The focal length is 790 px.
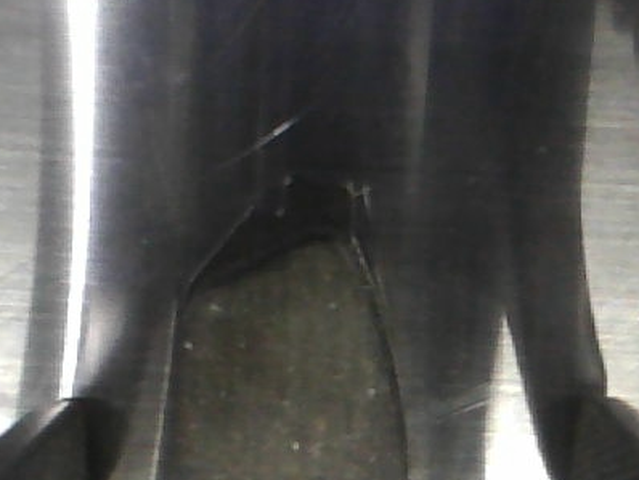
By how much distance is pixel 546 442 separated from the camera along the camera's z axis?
0.427ft

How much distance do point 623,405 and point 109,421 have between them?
3.16 inches

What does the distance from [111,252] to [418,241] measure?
4.8 cm

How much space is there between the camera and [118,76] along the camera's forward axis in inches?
4.72

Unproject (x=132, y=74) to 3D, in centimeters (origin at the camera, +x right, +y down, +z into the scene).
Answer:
(-2.7, -2.4, 12.0)

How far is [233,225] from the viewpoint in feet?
0.405

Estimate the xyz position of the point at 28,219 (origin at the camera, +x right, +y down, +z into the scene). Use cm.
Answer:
(-4.6, -0.3, 12.8)

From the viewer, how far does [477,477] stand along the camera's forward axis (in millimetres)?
131

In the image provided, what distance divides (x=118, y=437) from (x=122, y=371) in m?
0.011

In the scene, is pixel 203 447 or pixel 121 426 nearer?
pixel 203 447

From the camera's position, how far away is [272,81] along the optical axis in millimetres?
118

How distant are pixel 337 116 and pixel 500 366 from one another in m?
0.048

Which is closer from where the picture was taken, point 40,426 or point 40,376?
point 40,426

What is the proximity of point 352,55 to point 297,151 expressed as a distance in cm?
1.6

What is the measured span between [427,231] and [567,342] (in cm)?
3.0

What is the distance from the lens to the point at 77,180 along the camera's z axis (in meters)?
0.125

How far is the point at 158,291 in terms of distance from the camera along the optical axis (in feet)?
0.419

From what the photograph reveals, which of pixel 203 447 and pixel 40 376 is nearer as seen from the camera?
pixel 203 447

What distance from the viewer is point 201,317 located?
0.353 feet

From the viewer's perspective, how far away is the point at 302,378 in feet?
0.358

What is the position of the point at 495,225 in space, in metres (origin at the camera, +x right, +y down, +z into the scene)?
(0.027, -0.002, 0.123)
